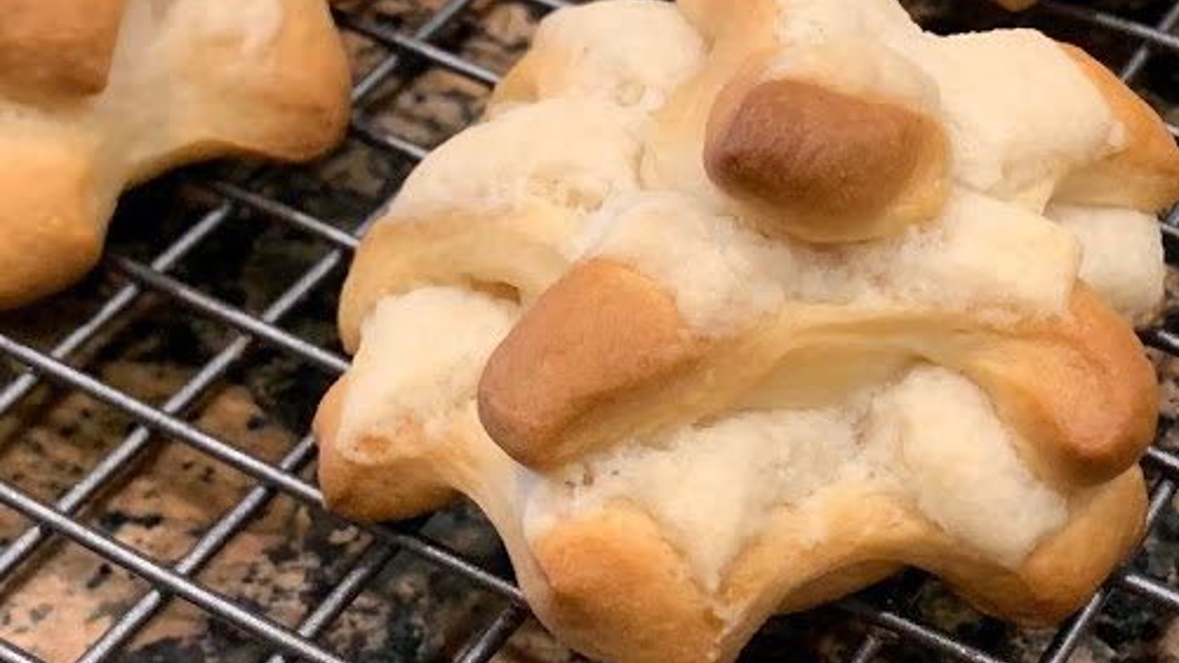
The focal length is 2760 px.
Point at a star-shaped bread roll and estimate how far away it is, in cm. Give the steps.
Location: (768, 313)
Edges: (330, 391), (1156, 250)
Size in the image = √((1156 - 330)² + (391 - 250)²) = 838 px
Real size ≈ 7.8 cm
Depth = focal length × real size / size in the image = 2760 × 7.8 / 838 = 25.7 cm
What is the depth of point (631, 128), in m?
0.276
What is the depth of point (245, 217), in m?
0.315
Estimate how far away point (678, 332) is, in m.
0.248
